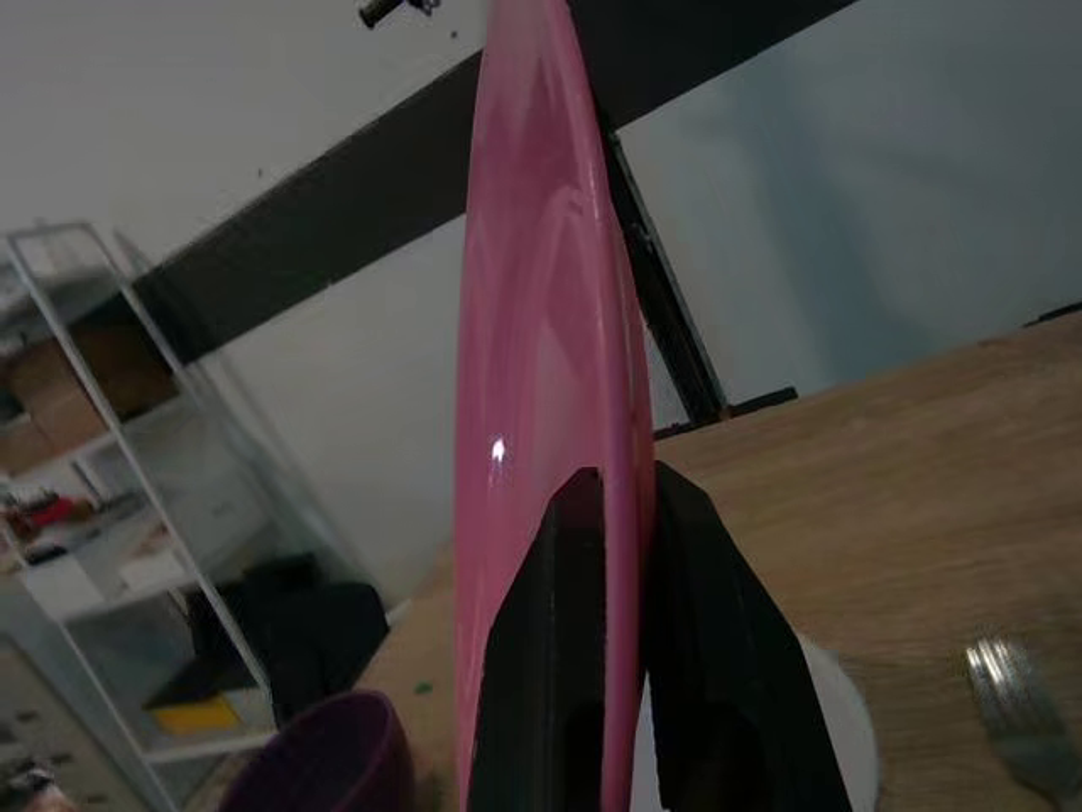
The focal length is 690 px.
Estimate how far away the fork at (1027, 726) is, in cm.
22.7
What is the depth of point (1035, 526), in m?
0.318
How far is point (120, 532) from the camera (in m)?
1.443
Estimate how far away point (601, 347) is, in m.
0.071
